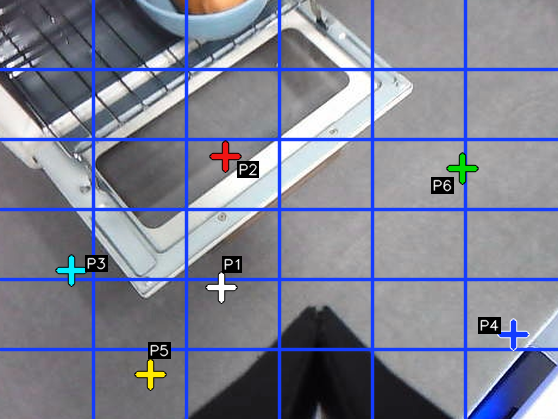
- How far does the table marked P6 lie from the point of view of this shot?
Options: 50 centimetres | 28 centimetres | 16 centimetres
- 50 centimetres
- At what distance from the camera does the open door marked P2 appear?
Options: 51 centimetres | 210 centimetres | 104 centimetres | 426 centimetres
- 51 centimetres
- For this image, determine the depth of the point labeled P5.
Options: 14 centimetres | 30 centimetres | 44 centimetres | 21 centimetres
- 44 centimetres
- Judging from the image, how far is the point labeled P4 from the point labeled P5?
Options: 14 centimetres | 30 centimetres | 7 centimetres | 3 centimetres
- 30 centimetres
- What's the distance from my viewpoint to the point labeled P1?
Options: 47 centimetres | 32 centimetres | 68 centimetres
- 47 centimetres
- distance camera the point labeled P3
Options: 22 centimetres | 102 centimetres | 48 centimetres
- 48 centimetres
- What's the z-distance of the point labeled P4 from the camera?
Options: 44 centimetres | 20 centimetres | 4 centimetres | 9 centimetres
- 44 centimetres
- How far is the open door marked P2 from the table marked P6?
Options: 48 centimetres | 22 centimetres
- 22 centimetres
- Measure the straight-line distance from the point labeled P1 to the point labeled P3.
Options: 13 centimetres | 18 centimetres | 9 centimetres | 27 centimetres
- 13 centimetres
